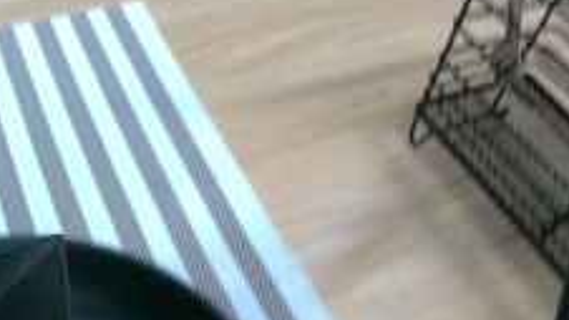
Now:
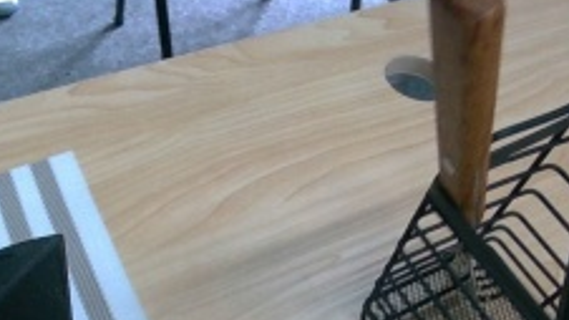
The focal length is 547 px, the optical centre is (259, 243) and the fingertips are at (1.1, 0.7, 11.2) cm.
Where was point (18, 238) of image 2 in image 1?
[97, 62]
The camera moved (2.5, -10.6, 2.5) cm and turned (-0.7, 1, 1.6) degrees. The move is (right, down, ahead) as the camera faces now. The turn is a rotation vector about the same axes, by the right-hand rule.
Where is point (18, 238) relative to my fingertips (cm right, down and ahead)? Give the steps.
Same point in image 1: (97, 62)
Lens distortion: small
Corrected for the turn = (97, 62) rotated by (0.7, -1, -1.6) degrees = (81, 58)
Shift in y = 58 - 238 = -180 px
Pixels from centre = 58 - 243 = -185 px
Depth = (focal length * move down - pixels from centre * move ahead) / shift = (547 * (-10.6) - (-185) * 2.5) / (-180) = (-5798.2 - (-462.5)) / (-180) = -5335.7 / (-180) = 29.6 cm
Right of the camera = (x - centre x) * depth / focal length = (18 - 259) * 29.6 / 547 = -13.0 cm
Down from the camera = (y - centre y) * depth / focal length = (238 - 243) * 29.6 / 547 = -0.3 cm
From the fingertips = (right, down, depth) - fingertips = (-13.0, -0.3, 29.6) - (1.1, 0.7, 11.2) = (-14.1, -1.0, 18.4) cm
Between the fingers? no
